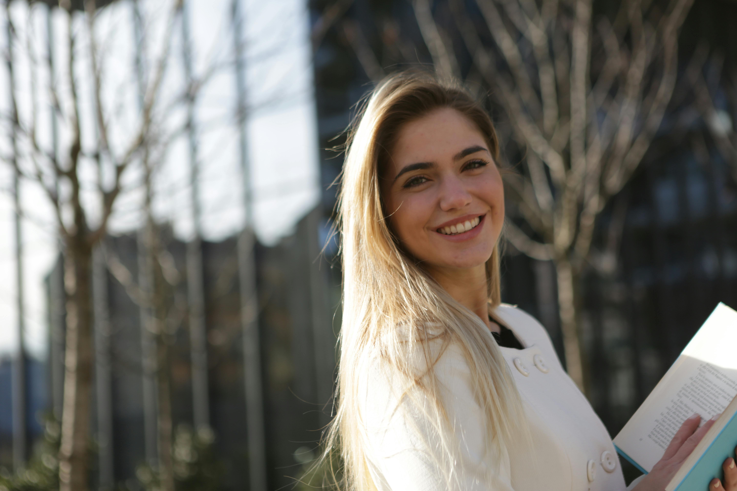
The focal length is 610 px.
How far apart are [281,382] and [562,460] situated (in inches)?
240

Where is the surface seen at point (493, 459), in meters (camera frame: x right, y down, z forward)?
(0.26, 0.44, 1.27)

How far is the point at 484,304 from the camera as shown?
1.90 metres

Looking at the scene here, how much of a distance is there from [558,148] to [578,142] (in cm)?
16

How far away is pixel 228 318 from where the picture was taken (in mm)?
7520

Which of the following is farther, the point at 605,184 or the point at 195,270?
the point at 195,270

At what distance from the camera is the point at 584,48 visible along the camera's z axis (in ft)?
13.1

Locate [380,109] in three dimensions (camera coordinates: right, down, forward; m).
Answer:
(0.03, -0.37, 1.65)

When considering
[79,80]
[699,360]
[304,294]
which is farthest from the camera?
[304,294]

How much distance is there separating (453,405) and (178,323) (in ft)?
15.1

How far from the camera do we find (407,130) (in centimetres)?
164

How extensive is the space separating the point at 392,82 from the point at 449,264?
542mm

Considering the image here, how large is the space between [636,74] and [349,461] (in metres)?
3.53

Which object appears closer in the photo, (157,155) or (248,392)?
(157,155)

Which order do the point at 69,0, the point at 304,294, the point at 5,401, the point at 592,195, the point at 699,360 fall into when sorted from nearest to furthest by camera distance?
the point at 699,360 < the point at 69,0 < the point at 592,195 < the point at 304,294 < the point at 5,401

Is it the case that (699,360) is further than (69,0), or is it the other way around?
(69,0)

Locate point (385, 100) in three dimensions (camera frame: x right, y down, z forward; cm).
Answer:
(5, -39, 166)

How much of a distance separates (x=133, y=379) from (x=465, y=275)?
738 cm

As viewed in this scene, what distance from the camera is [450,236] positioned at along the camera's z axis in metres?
1.62

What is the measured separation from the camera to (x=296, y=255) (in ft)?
23.8

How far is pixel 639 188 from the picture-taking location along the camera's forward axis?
21.6ft

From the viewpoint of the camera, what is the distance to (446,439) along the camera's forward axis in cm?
122

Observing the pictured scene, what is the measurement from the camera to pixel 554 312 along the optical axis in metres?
6.47
